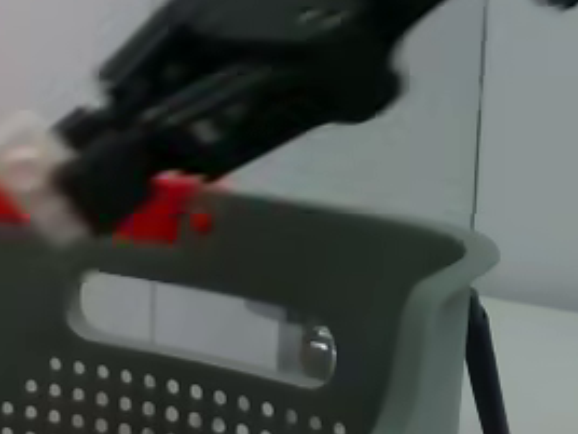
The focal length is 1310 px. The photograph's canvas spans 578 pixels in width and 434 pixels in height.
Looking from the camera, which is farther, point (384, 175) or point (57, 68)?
point (384, 175)

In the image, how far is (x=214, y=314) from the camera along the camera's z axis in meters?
0.740

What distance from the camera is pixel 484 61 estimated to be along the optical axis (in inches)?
38.84

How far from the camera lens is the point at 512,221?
99.8 cm

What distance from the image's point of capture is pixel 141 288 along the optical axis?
69.2 centimetres

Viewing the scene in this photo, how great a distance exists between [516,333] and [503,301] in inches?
3.15

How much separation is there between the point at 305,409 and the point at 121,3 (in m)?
0.271

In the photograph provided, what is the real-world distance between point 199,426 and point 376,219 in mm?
108

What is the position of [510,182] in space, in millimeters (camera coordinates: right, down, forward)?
(169, -26, 994)

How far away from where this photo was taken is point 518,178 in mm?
989

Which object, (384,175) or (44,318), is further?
(384,175)

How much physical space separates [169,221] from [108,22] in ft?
0.638

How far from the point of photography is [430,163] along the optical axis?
94.7cm

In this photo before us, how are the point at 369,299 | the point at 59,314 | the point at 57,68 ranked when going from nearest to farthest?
1. the point at 369,299
2. the point at 59,314
3. the point at 57,68

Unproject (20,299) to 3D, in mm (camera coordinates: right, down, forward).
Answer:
(-98, 30, 498)

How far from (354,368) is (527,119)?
584mm

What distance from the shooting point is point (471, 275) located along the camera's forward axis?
13.78 inches

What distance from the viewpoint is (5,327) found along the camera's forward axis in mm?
502

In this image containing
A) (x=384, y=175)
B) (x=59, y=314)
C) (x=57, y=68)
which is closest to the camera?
(x=59, y=314)

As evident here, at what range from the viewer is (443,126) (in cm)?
95.6

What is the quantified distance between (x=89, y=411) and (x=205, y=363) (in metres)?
0.053

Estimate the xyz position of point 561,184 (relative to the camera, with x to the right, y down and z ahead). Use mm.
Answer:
(205, -24, 976)
